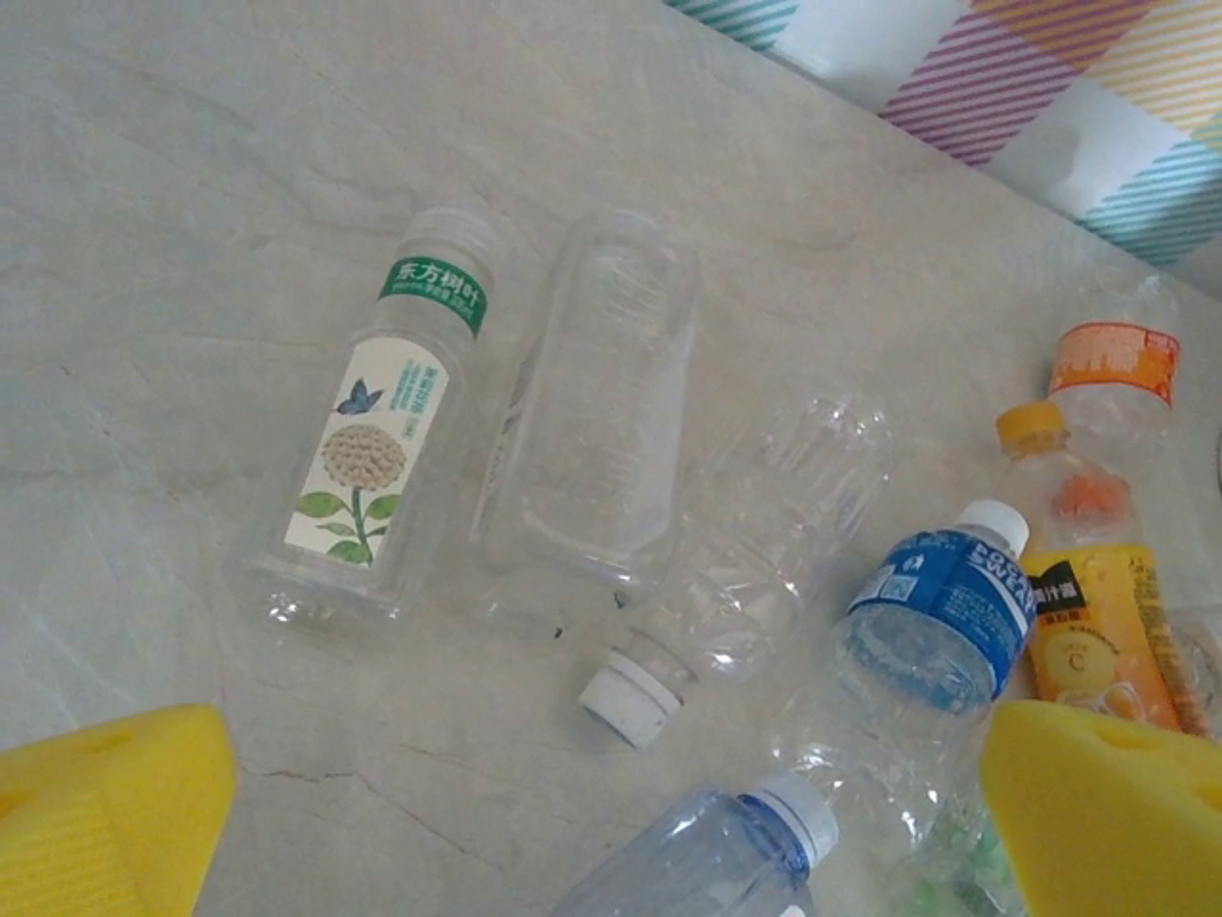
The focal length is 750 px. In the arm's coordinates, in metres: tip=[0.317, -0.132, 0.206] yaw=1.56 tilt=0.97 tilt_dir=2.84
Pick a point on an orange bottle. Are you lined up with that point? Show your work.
Orange bottle: at (1089, 660)
Going straight down, the gripper lands at: (389, 798)
Error right in the image ≈ 0.280 m
Error up in the image ≈ 0.053 m
Image right, in the arm's axes = (cos(yaw), sin(yaw)) = (cos(1.56), sin(1.56)) = (0.011, 1.000)
Image up, in the arm's axes = (-sin(yaw), cos(yaw)) = (-1.000, 0.011)
Move = error right · image right + error up · image up = 0.280 · (0.011, 1.000) + 0.053 · (-1.000, 0.011) = (-0.050, 0.281) m
Target = tip + move = (0.317, -0.132) + (-0.050, 0.281) = (0.267, 0.149) m
Distance to move = √((-0.050)² + 0.281²) = 0.285 m
Lined up (within 0.02 m)? 0.285 ≥ 0.02, so no
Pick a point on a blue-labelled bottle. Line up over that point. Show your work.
Blue-labelled bottle: at (936, 621)
Going straight down, the gripper lands at: (389, 798)
Error right in the image ≈ 0.185 m
Error up in the image ≈ 0.060 m
Image right, in the arm's axes = (cos(yaw), sin(yaw)) = (cos(1.56), sin(1.56)) = (0.011, 1.000)
Image up, in the arm's axes = (-sin(yaw), cos(yaw)) = (-1.000, 0.011)
Move = error right · image right + error up · image up = 0.185 · (0.011, 1.000) + 0.060 · (-1.000, 0.011) = (-0.058, 0.186) m
Target = tip + move = (0.317, -0.132) + (-0.058, 0.186) = (0.259, 0.054) m
Distance to move = √((-0.058)² + 0.186²) = 0.195 m
Lined up already (within 0.02 m)? 0.195 ≥ 0.02, so no
